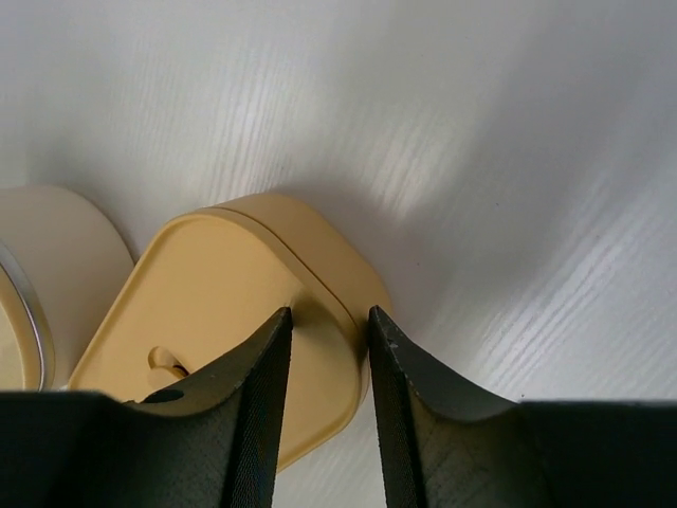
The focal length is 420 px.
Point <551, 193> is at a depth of 14.5 centimetres.
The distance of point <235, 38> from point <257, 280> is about 10.4 centimetres.
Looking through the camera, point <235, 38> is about 17.3 centimetres away.
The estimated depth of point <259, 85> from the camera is 17.5 centimetres.
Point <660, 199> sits 13.3 centimetres from the camera.
